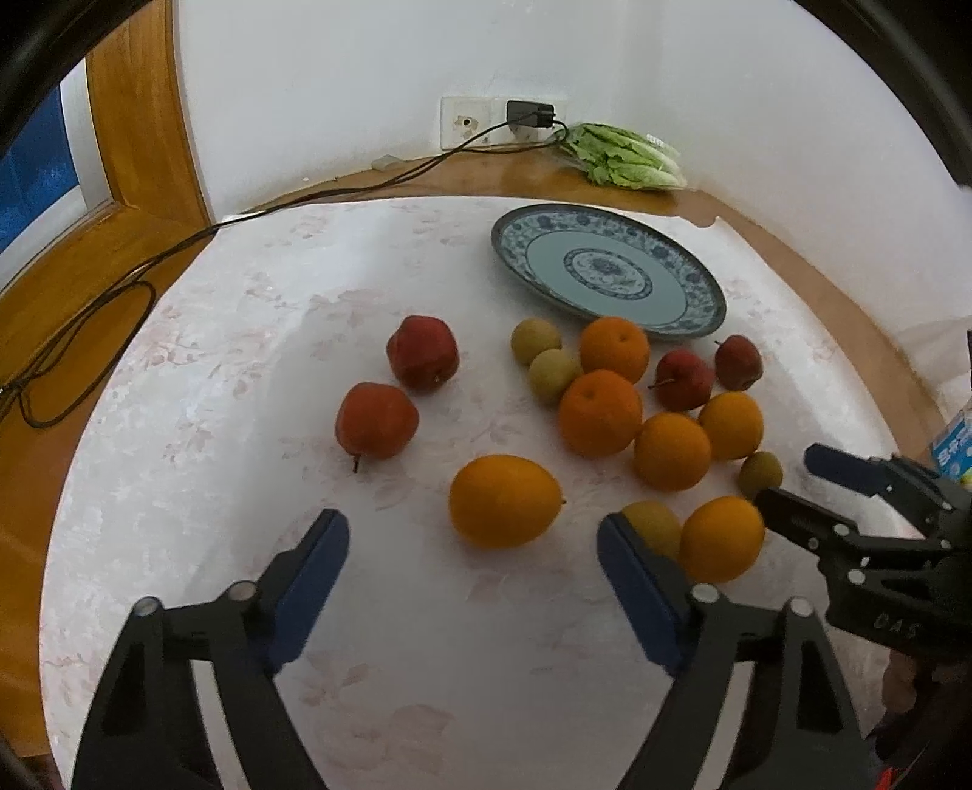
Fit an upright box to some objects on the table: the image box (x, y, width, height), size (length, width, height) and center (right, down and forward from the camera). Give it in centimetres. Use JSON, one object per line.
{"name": "orange fruit", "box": [448, 455, 115, 94], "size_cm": [3.6, 2.5, 3.1], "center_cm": [0.6, 3.9, 12.1]}
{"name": "orange fruit", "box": [634, 412, 78, 80], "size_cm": [3.2, 2.5, 2.8], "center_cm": [7.5, 2.7, 14.1]}
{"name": "orange fruit", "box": [558, 369, 84, 89], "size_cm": [3.1, 2.8, 3.1], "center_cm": [4.5, 1.2, 14.8]}

